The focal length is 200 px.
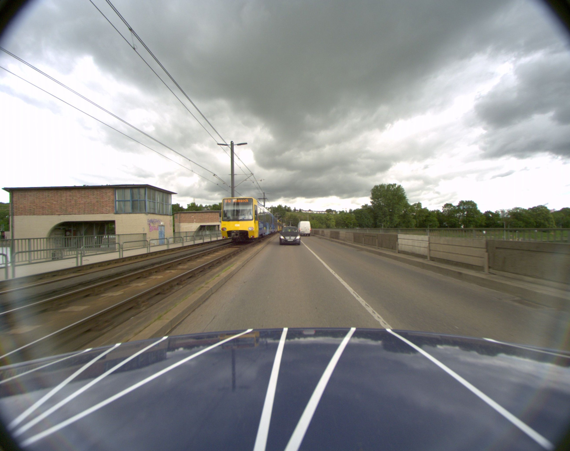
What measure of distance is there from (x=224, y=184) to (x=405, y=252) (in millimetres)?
16231

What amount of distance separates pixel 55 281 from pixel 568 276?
12874mm

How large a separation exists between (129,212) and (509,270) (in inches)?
907

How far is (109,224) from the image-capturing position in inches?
806

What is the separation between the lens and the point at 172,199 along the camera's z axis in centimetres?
2152

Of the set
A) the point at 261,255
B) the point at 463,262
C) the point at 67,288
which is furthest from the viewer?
the point at 261,255

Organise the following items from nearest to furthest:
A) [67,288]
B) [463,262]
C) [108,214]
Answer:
[67,288]
[463,262]
[108,214]

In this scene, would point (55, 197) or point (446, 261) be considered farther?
point (55, 197)

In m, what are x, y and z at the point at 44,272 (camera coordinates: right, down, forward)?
(-9.98, 1.84, 8.28)

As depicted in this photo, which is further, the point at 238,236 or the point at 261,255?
the point at 238,236

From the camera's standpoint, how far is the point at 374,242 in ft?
39.6

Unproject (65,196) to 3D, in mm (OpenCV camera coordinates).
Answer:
(-19231, -2670, 17472)

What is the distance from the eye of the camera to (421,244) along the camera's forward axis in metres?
7.79

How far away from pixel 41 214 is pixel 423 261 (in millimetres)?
28572

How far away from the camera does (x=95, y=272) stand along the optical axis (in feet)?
25.2

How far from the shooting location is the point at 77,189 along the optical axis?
1743 centimetres

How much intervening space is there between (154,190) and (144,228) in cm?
374

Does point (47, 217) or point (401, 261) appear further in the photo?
point (47, 217)

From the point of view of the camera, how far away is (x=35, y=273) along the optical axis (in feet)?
26.6

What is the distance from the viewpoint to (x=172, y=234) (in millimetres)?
21218

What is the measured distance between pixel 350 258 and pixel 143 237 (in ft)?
56.2

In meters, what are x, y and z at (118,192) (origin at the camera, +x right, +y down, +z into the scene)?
(-14.67, -3.07, 17.51)

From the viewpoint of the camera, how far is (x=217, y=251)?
1225 cm
